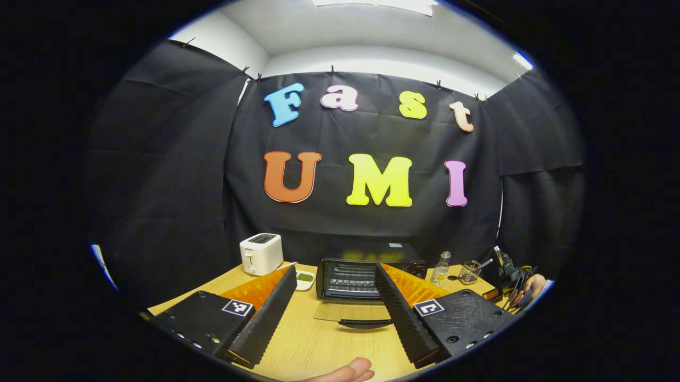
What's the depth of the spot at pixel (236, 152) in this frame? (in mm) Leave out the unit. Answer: 779
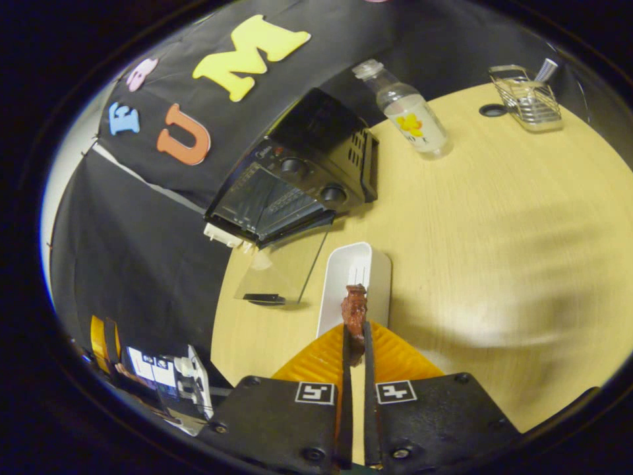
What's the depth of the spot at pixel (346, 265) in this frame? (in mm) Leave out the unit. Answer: 279
